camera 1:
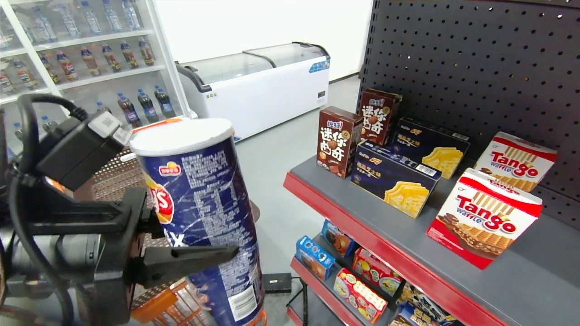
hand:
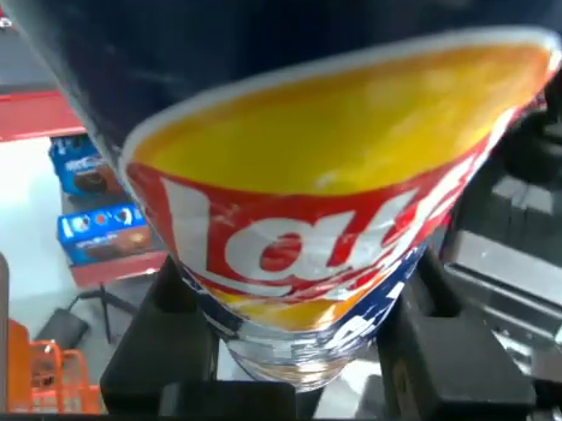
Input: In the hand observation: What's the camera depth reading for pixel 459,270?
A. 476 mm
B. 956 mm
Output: A
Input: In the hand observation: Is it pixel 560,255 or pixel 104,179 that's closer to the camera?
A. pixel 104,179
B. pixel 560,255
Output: B
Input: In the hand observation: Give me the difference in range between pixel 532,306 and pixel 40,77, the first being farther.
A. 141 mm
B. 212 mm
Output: A
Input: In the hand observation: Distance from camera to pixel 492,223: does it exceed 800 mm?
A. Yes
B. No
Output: B
